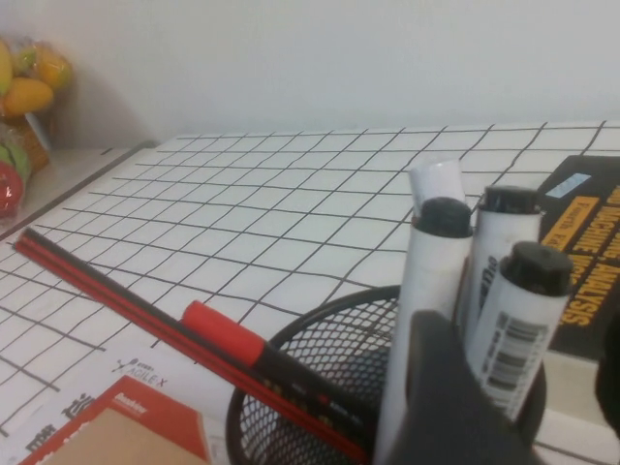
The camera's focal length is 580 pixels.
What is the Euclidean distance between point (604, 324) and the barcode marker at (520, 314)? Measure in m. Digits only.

0.157

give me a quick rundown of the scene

A black mesh holder sits on a white surface with dark grid lines, holding several white markers with black caps, a red and black marker and a long red and black stick. There's a black book with yellow lettering on the right, printed red and white packaging or paper at the bottom left, and fruit in the far left corner. Blurry dark shapes, probably the gripper, show at the bottom and right edge.

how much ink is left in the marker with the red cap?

Can't tell from a photo.

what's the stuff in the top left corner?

It's a bunch of fruit, or fake fruit, mostly yellow and orange with a red piece below.

